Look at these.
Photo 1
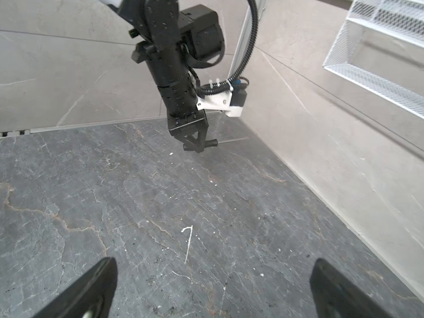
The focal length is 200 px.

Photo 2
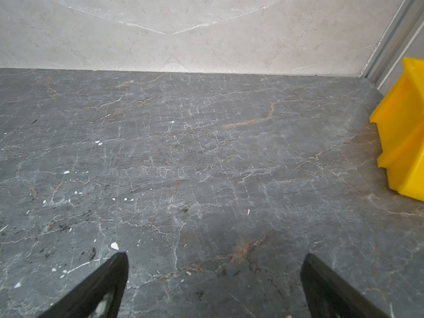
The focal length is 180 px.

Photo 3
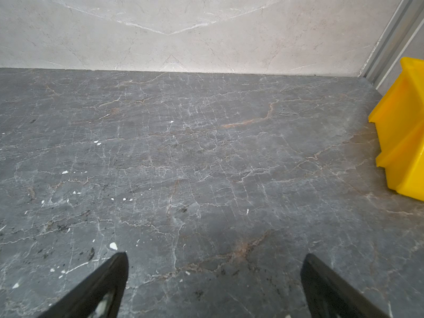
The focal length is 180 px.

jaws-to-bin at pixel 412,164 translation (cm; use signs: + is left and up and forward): [-18.6, +0.8, +8.2]
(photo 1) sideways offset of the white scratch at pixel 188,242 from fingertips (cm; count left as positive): +4.5
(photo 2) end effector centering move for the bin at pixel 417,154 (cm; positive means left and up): [-18.9, +1.7]
